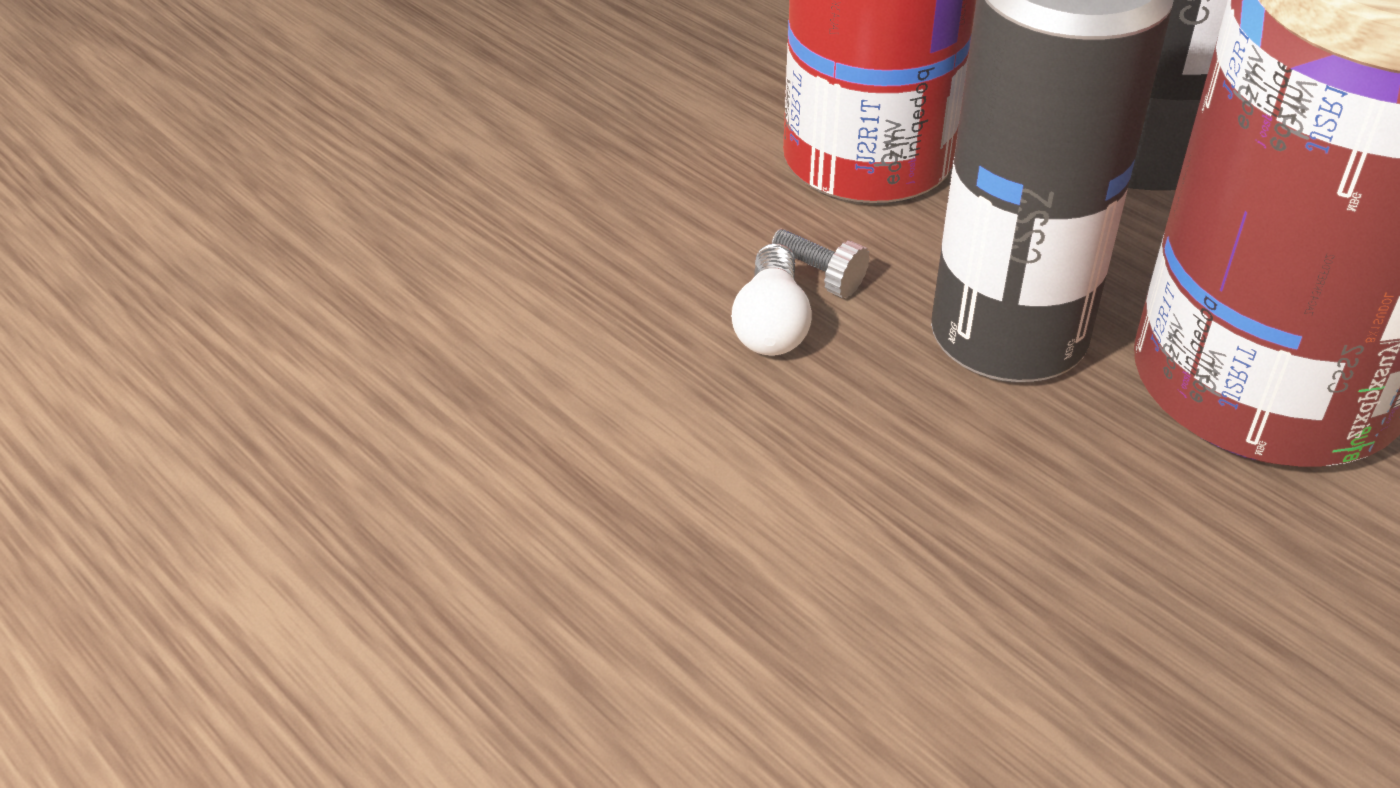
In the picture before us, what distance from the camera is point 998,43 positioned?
40.0 cm

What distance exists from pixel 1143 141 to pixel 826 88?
12.3cm

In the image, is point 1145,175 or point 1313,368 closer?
point 1313,368

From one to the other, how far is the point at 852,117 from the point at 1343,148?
0.618ft

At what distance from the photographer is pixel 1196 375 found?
0.441 meters

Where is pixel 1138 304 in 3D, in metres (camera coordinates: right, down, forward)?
(0.153, -0.031, 0.507)

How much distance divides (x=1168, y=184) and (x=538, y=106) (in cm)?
25.1

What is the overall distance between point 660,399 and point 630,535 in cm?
5.8

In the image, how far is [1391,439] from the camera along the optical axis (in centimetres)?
44.8

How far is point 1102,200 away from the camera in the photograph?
1.400ft

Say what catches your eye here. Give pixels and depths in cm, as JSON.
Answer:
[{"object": "bulb", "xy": [772, 305], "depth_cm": 47.0}]

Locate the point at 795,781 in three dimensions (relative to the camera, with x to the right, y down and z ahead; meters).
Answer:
(0.024, 0.099, 0.372)

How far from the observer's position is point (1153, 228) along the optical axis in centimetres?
53.8

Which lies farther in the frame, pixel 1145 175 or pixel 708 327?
pixel 1145 175

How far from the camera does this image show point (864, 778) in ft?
1.223

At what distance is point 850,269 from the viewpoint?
1.640 feet

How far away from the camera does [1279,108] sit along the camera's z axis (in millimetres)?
376

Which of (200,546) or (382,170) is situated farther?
(382,170)
